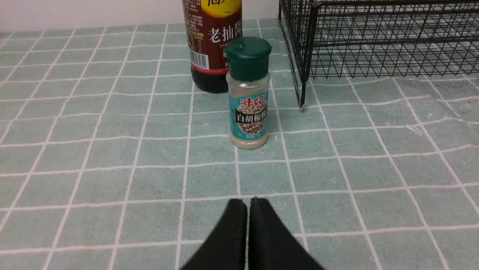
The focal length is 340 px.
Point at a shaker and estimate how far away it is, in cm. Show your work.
Position in the image: (248, 105)
Endpoints: (244, 148), (248, 36)
Apparent size = √((248 − 244)² + (148 − 36)²) = 112 px
Real size ≈ 10.3 cm
Distance = focal length × real size / apparent size = 340 × 10.3 / 112 = 31.3 cm
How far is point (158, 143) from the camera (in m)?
0.33
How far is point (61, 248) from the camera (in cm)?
24.8
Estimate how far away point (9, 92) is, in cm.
40.1
